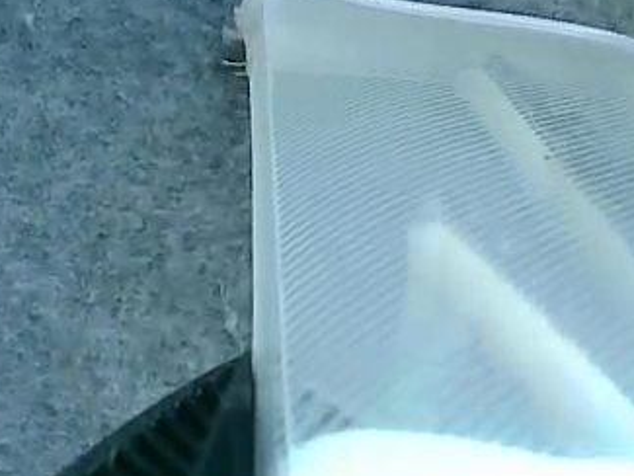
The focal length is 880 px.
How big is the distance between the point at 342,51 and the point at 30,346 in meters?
0.13

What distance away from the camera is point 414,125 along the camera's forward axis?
9.80 inches

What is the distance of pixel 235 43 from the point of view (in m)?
0.28

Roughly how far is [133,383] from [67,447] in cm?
2.7

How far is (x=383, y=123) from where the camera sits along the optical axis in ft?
0.81

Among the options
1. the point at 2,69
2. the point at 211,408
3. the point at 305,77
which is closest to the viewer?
the point at 211,408

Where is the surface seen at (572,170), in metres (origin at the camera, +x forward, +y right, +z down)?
(0.252, 0.072, -0.019)

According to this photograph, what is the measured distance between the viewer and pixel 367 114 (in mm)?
247

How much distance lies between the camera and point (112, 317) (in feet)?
0.87

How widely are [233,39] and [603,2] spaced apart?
0.12 meters

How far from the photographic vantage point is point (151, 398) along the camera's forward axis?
0.860ft

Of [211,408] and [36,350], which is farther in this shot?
[36,350]

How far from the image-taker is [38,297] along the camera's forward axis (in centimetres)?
26.5

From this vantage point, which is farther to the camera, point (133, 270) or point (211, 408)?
point (133, 270)

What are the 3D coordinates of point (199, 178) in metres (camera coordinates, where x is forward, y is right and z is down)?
(0.273, -0.036, -0.018)

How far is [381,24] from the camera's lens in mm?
266

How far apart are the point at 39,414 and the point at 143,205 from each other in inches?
2.76

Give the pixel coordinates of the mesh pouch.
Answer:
[519, 235]
